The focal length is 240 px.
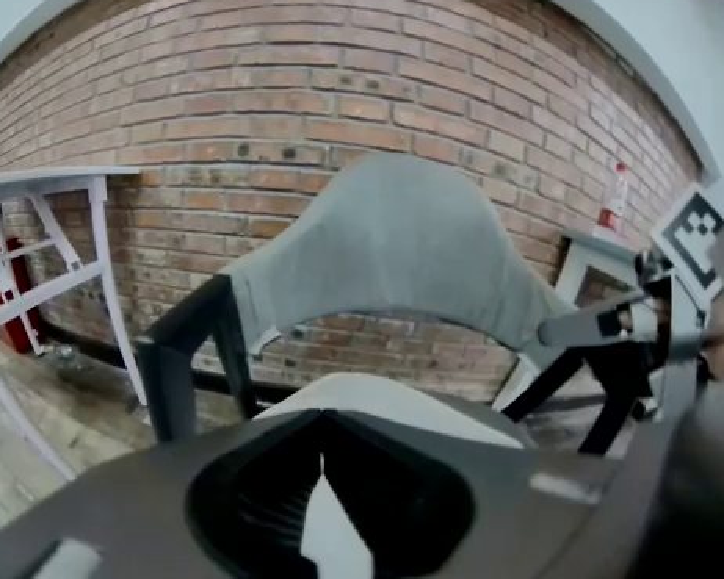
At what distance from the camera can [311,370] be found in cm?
70.2

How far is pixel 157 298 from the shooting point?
55.6 cm

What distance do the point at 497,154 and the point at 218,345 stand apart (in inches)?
27.40

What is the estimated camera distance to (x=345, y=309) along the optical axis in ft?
1.260

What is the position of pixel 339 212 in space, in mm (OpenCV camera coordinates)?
(-30, -112, 330)

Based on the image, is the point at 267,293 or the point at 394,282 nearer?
the point at 267,293

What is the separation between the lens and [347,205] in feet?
1.101

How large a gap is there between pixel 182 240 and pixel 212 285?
1.663 feet

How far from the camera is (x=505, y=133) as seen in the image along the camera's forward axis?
50.4 centimetres

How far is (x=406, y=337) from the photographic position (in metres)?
0.684

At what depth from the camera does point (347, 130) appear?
470 millimetres

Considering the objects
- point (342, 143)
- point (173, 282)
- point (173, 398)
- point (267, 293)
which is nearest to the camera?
point (173, 398)

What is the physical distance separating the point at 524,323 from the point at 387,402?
25.1 cm

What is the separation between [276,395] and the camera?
2.361ft

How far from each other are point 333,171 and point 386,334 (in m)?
0.449

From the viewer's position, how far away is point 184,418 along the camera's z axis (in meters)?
0.120

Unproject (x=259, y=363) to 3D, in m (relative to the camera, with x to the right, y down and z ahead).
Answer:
(-0.320, 0.239, 0.678)

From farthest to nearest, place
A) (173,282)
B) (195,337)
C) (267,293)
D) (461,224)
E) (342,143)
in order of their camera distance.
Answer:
(173,282) → (342,143) → (461,224) → (267,293) → (195,337)

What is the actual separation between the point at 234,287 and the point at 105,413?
0.871 metres

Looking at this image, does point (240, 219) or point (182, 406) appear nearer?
point (182, 406)

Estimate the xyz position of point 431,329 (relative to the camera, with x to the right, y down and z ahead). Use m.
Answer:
(0.203, 0.114, 0.683)

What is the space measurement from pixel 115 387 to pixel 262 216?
0.860 metres

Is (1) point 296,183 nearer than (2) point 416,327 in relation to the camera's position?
Yes
